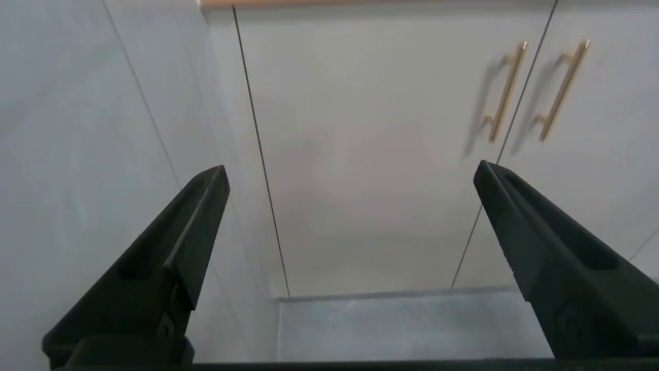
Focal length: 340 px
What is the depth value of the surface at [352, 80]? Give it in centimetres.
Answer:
44.4 cm.
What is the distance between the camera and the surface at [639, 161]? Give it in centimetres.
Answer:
57.5 cm.
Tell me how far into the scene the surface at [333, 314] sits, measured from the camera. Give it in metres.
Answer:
0.836 m.
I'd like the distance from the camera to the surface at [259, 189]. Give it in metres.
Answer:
0.571 m.
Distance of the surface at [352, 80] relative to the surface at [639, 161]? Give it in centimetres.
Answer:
53.3 cm.
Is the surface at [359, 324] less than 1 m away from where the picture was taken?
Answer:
Yes.
